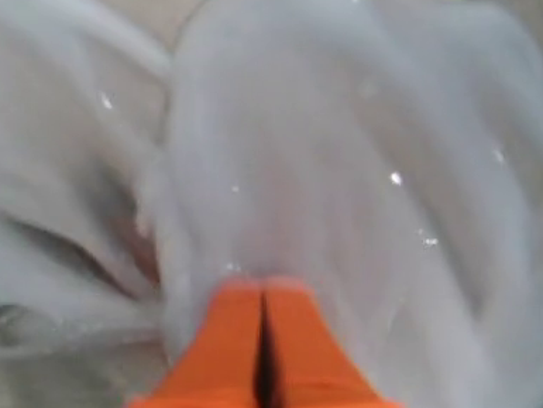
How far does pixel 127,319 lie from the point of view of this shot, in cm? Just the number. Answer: 12.2
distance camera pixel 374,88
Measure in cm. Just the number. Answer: 12.1
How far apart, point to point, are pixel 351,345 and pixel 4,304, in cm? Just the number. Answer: 6.1
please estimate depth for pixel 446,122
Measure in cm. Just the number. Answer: 12.4
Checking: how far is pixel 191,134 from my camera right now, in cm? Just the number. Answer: 11.7
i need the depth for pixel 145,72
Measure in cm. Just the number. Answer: 11.3
